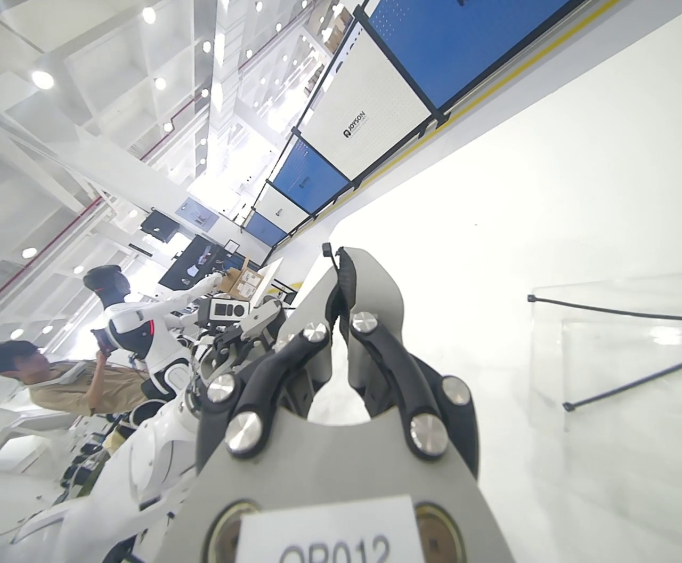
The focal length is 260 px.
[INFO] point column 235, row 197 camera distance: 5.74 meters
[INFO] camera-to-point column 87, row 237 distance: 4.98 meters
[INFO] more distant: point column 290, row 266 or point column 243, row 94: point column 243, row 94
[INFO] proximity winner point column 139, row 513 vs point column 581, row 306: point column 581, row 306
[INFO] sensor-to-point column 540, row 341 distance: 0.19 meters
